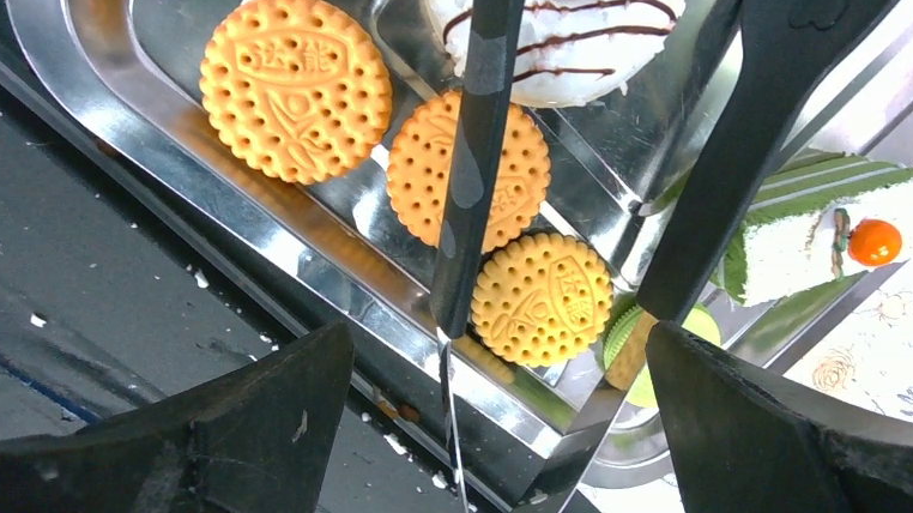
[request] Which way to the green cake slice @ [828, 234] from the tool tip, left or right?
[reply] The green cake slice @ [828, 234]? right.
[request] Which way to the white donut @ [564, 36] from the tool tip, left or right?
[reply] The white donut @ [564, 36]? right.
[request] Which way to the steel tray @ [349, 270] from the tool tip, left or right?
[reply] The steel tray @ [349, 270]? left.
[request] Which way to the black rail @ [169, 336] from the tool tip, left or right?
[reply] The black rail @ [169, 336]? left.
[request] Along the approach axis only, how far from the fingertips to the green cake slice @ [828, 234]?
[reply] 2.0 cm or so.
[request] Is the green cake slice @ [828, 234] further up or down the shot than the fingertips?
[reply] In the shot, the green cake slice @ [828, 234] appears further up.
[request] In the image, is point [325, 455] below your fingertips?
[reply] Yes.
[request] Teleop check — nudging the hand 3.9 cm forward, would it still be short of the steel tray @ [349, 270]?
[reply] no
